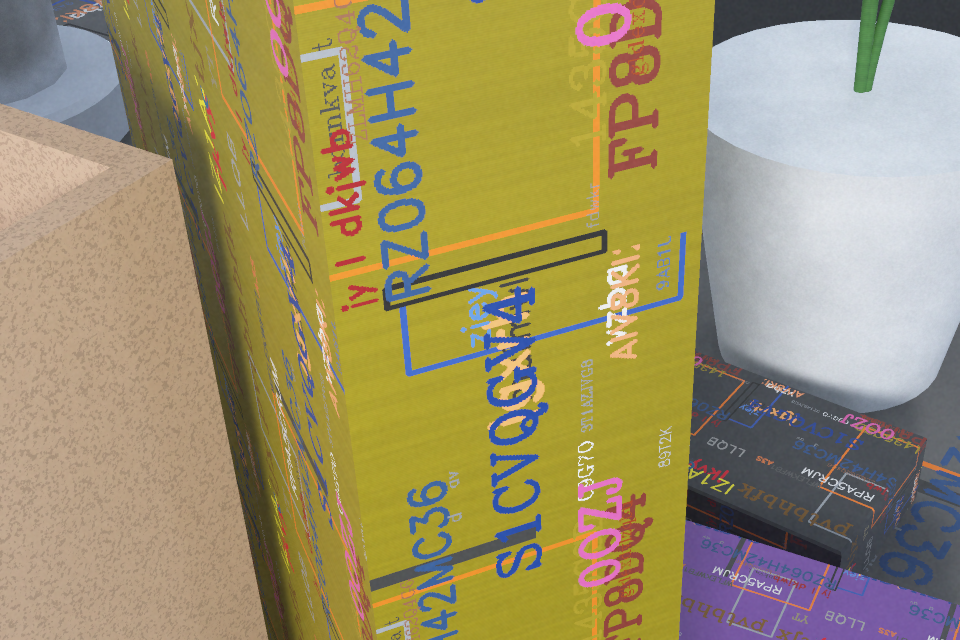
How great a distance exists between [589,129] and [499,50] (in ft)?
0.06

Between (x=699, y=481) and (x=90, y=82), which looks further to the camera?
(x=90, y=82)

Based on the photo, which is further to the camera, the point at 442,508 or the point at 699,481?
the point at 699,481

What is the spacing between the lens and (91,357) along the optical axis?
224 millimetres

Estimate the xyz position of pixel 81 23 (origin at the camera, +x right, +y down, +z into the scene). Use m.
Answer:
(-0.247, -0.184, 0.843)

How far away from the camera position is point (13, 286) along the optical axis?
8.10 inches

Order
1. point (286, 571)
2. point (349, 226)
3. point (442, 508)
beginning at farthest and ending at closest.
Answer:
1. point (286, 571)
2. point (442, 508)
3. point (349, 226)

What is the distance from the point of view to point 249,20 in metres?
0.17

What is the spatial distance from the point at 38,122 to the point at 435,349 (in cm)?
10.1

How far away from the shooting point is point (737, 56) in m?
0.50

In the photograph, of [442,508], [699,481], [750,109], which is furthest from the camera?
[750,109]

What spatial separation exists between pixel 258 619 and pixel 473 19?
0.562 ft

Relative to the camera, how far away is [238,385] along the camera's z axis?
0.30m

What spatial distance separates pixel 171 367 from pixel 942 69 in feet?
1.13

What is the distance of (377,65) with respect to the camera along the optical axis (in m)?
0.15

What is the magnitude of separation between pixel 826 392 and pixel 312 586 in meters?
0.28

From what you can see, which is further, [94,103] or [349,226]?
[94,103]

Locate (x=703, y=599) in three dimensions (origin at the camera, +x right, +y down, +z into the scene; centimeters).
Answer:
(6.1, 7.6, 37.1)

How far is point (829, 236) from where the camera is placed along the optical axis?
1.470 feet

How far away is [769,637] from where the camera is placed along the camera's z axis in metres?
0.36

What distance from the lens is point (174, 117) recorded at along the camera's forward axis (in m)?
0.28

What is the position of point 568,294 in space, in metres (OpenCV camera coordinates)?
(0.012, -0.003, 0.184)

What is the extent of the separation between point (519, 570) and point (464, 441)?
3.0cm
